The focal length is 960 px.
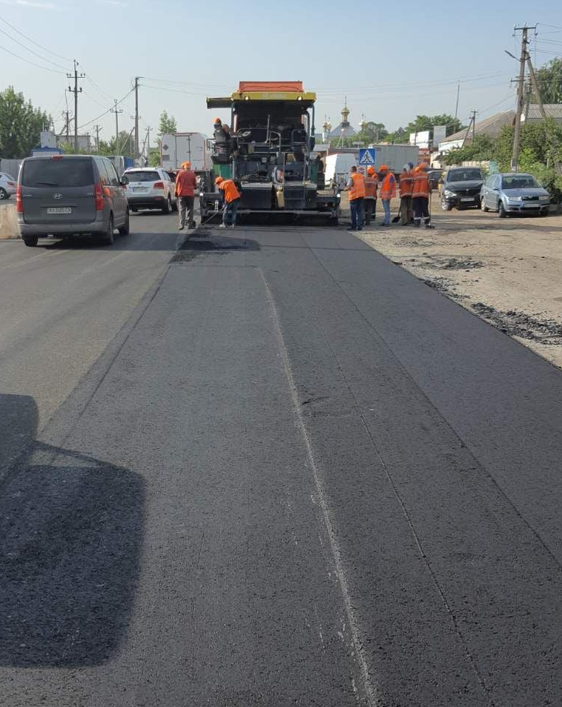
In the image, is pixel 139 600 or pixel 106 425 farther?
pixel 106 425

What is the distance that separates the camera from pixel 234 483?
556 centimetres

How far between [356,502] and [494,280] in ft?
35.2

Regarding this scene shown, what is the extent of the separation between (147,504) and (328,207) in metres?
19.9

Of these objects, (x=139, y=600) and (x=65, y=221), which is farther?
(x=65, y=221)

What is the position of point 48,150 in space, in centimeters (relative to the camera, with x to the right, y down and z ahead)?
(-1250, -1095, 5086)

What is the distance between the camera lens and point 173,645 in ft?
12.2

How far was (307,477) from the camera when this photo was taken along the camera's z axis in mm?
5679

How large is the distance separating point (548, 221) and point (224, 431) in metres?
23.8

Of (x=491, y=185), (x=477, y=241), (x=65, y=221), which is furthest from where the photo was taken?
(x=491, y=185)

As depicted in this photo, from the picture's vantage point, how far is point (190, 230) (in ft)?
76.3

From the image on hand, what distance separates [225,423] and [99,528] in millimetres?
2041

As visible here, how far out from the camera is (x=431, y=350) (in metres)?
9.56

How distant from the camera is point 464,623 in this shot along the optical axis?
3.98 meters

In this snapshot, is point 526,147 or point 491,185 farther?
point 526,147

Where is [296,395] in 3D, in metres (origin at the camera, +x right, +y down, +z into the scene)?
(0.12, 0.33, 7.61)

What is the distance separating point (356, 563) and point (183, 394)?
10.8ft

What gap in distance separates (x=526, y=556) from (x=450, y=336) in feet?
19.2

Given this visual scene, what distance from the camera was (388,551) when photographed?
4662mm

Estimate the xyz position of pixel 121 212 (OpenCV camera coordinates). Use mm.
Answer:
(-3494, -3090, 20782)

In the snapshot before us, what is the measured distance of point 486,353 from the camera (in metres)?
9.52

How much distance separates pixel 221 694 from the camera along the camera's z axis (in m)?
3.39

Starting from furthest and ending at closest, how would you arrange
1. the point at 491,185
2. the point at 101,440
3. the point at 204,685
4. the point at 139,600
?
the point at 491,185 → the point at 101,440 → the point at 139,600 → the point at 204,685
